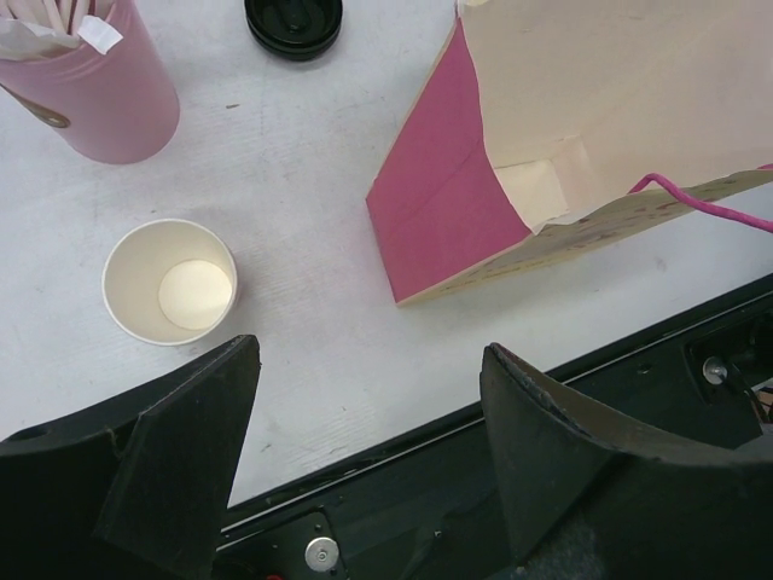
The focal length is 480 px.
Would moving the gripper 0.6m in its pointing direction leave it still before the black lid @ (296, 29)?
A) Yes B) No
B)
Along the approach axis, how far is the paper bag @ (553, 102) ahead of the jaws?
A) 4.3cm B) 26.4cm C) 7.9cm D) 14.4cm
B)
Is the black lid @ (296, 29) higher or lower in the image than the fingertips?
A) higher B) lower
A)
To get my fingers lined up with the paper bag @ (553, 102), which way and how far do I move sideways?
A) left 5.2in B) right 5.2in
B)
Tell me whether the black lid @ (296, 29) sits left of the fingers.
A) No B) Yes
B)
